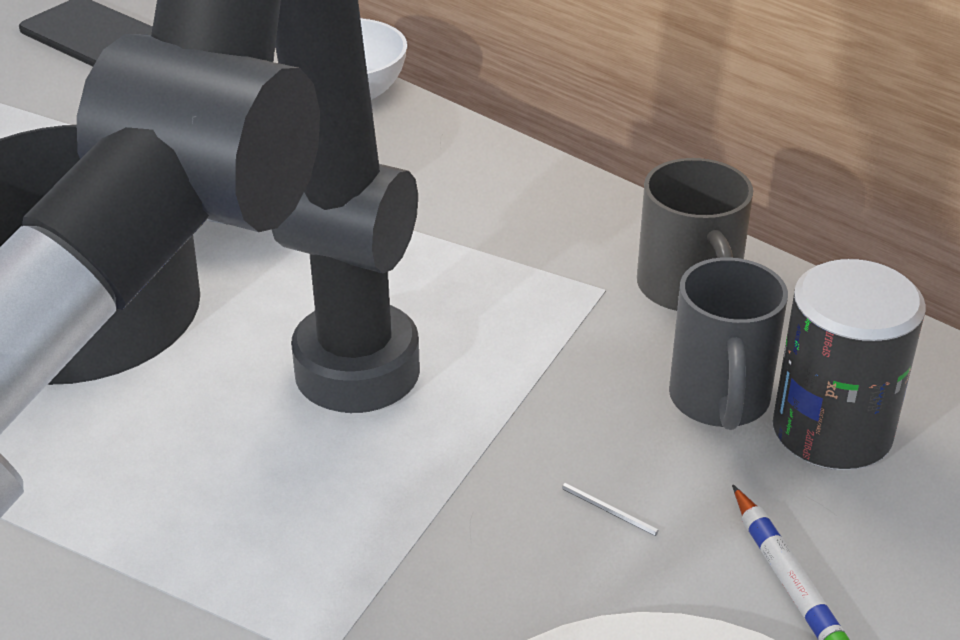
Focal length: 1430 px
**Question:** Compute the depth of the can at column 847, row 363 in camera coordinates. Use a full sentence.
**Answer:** As far as I can tell, the can at column 847, row 363 is 807 millimetres from the camera.

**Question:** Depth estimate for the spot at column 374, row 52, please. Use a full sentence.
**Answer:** The camera depth at the spot at column 374, row 52 is 1238 millimetres.

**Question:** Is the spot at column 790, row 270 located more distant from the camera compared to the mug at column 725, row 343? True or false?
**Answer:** True.

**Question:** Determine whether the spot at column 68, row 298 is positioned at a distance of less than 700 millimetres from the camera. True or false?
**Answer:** True.

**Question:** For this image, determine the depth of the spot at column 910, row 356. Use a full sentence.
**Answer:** Measured from the camera, the spot at column 910, row 356 is 819 millimetres away.

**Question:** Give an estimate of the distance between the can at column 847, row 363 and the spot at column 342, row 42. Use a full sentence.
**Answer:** In the real scene, the can at column 847, row 363 and the spot at column 342, row 42 are separated by 333 millimetres, point to point.

